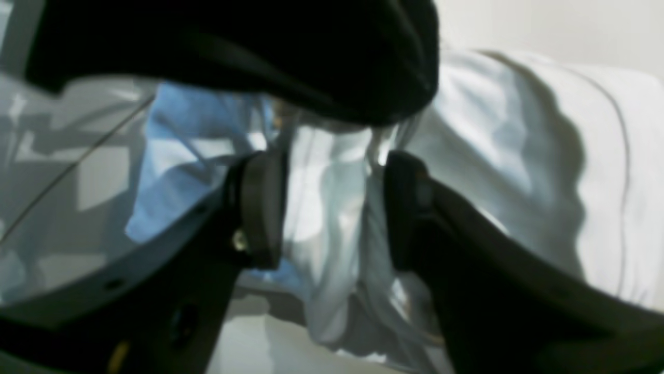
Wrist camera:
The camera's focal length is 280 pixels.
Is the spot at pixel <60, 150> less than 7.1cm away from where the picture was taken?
no
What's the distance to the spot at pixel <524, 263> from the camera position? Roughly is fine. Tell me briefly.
About 6cm from the camera.
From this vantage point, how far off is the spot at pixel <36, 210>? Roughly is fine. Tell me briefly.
16cm or so.
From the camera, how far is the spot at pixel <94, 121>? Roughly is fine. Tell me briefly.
Roughly 16cm.
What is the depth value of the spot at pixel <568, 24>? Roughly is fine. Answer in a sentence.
It's about 18cm away.
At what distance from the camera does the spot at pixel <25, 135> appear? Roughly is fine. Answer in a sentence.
I'd estimate 16cm.
